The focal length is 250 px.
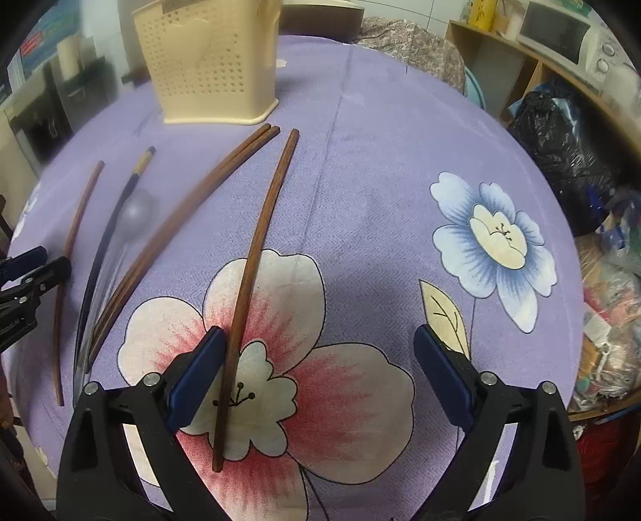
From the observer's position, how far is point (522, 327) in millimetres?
124

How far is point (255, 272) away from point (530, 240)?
9.03 inches

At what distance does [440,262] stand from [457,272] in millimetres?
14

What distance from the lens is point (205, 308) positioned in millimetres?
121

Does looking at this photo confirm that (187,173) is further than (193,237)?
Yes

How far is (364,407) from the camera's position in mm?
102

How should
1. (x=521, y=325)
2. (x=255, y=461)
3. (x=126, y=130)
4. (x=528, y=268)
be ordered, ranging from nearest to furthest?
(x=255, y=461)
(x=521, y=325)
(x=528, y=268)
(x=126, y=130)

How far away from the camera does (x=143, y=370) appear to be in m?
0.099

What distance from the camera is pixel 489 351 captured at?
0.116 m

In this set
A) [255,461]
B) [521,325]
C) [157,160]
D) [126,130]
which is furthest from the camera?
[126,130]

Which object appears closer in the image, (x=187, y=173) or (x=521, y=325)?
(x=521, y=325)

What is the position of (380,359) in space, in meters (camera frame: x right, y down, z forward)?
(0.030, 0.050, 0.114)

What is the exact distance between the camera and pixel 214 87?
17.4 centimetres

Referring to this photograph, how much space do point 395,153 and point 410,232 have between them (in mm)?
87

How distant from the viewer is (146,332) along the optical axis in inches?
4.32

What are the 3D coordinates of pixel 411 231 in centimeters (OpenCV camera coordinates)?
(6.0, -1.8, 15.5)

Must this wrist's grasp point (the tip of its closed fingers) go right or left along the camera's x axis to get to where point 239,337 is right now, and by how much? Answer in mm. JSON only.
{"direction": "left", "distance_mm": 42}

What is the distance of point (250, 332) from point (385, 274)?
8.1 cm

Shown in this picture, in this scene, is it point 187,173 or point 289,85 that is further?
point 289,85

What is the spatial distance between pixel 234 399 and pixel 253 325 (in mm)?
40

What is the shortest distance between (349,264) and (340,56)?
0.424m

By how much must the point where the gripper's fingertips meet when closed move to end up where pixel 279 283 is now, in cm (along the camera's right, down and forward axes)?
(-2.3, -2.4, 0.2)

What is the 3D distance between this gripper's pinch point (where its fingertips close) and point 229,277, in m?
0.058

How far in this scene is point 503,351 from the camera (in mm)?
116

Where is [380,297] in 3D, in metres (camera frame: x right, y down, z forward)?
(0.033, 0.021, 0.131)

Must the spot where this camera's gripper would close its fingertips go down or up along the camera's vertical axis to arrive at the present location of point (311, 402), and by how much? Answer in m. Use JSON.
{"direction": "down", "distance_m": 0.031}

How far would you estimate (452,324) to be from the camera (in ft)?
0.409
